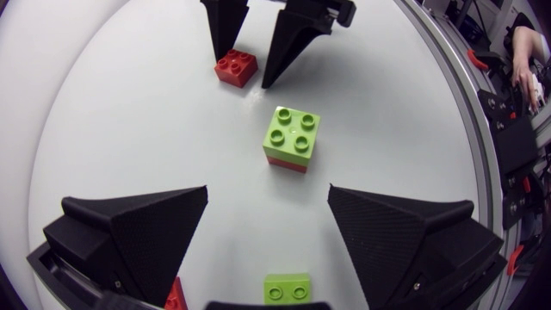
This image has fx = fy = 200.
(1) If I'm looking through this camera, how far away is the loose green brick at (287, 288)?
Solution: approx. 10.1 centimetres
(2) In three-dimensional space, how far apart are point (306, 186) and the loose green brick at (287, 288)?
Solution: approx. 7.9 centimetres
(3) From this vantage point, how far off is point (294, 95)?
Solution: approx. 18.1 centimetres
